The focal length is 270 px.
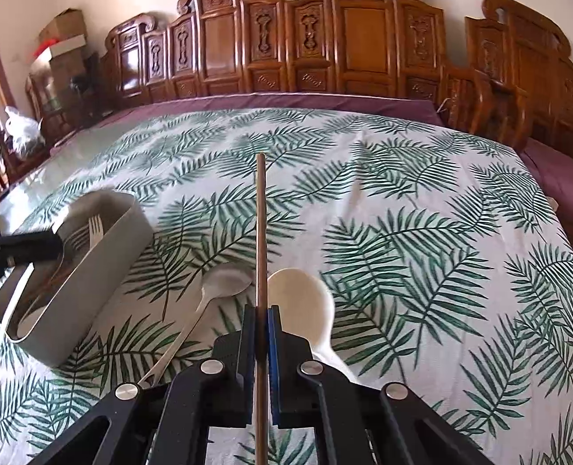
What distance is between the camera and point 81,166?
1.696 ft

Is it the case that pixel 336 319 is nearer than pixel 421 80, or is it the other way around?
pixel 336 319

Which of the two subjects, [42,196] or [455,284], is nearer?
[455,284]

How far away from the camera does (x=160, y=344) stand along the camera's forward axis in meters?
0.19

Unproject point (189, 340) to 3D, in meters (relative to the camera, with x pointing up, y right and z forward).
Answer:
(-0.086, -0.076, 0.195)

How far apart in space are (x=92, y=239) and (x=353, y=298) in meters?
0.31

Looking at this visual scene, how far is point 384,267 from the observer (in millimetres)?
237

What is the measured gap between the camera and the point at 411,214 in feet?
0.94

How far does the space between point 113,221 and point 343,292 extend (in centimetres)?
29.4

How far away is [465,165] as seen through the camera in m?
0.37

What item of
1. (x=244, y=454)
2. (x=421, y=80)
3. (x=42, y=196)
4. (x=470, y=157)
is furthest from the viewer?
(x=421, y=80)

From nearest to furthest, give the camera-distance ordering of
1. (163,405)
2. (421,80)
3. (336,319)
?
(163,405)
(336,319)
(421,80)

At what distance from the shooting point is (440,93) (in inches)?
34.74

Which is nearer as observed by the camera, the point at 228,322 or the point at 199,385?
the point at 199,385

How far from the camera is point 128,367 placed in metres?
0.17

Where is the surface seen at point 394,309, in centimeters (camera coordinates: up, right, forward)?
(-6.1, 8.9, 20.4)

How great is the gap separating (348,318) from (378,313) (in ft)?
0.08

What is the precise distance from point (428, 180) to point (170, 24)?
5.213 feet

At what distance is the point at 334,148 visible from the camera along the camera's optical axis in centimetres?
41.4

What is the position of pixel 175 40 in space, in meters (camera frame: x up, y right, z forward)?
(1.092, -0.582, 1.157)

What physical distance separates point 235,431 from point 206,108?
1165 mm

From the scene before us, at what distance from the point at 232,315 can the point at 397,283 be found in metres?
0.14

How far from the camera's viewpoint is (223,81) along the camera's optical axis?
1.21 m
